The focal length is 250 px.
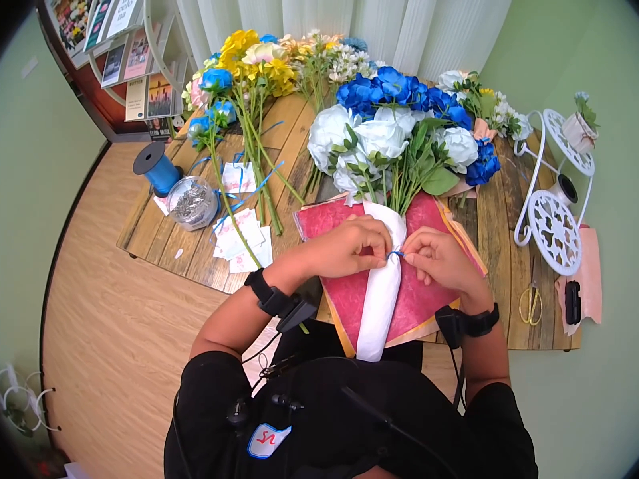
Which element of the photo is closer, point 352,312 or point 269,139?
point 352,312

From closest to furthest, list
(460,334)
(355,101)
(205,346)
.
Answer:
(205,346) < (460,334) < (355,101)

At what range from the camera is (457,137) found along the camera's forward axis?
36.1 cm

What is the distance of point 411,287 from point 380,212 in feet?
0.46

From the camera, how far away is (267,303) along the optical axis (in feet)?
0.98

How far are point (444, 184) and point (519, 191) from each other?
0.967 feet

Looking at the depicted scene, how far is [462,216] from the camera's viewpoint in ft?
1.49

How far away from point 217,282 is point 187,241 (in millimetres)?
111

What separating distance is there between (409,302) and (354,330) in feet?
0.33

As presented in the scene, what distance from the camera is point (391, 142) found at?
1.089 feet

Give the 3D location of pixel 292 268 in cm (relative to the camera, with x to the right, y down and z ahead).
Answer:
(-3.4, 3.5, 30.4)

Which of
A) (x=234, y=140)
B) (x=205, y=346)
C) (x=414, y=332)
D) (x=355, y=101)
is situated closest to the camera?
(x=205, y=346)

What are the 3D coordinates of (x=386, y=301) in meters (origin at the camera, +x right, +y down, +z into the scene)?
(0.099, 0.093, 0.350)

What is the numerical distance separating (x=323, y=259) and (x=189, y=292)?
1087mm

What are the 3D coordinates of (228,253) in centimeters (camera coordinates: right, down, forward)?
(-16.4, 2.5, 42.1)

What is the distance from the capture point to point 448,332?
1.032 ft

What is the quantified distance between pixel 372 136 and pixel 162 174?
43.7cm

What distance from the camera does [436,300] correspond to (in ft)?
1.25

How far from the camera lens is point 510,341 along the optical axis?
0.34 metres

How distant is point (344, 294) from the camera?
15.20 inches

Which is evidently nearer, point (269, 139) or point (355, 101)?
point (355, 101)

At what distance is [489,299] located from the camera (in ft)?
0.91
